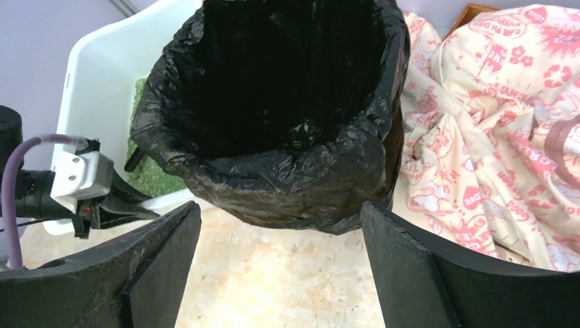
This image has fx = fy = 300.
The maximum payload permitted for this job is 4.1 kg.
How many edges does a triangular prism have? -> Nine edges
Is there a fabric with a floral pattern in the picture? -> Yes, there is.
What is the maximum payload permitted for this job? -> 4.1 kg
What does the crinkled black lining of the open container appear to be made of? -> It appears to be made of thin plastic.
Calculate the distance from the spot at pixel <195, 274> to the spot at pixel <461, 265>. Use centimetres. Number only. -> 52.4
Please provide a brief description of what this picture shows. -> The picture shows an open container lined with black plastic on a pale surface, with a white tub holding green material behind it, a pink floral cloth on the right, dark gripper fingers at the bottom and a black-and-white device with a purple cable on the left.
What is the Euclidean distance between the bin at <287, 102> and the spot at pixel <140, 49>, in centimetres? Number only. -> 38.0
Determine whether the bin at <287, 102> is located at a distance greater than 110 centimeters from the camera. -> no
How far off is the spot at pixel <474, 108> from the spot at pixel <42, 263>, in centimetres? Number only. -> 87.5
